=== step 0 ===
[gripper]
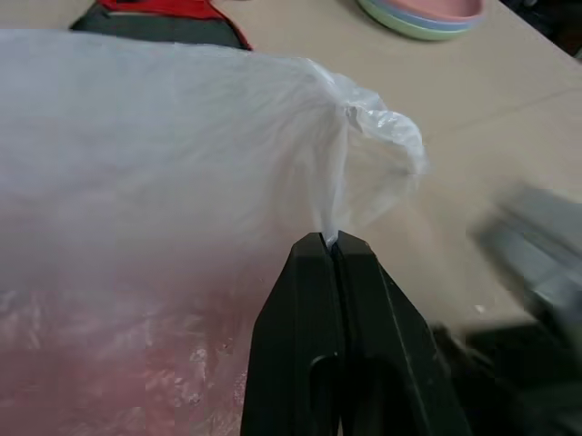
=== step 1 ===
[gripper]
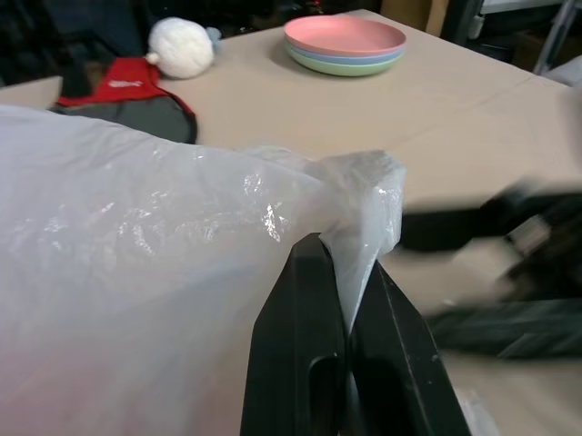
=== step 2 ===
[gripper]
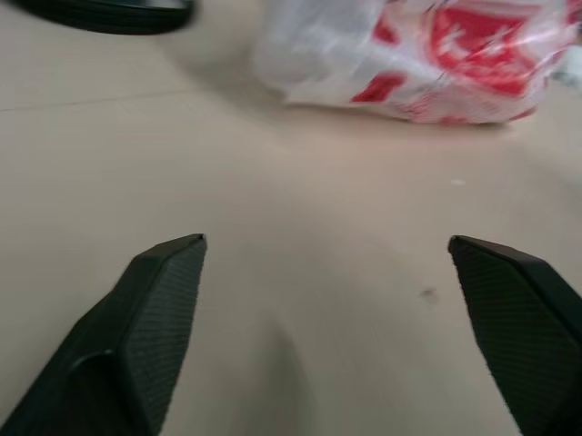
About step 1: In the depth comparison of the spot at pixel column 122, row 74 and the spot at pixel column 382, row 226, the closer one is the spot at pixel column 382, row 226.
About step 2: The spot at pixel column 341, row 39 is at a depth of 20 cm.
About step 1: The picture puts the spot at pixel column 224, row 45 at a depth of 56 cm.
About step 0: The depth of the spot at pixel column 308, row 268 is 7 cm.
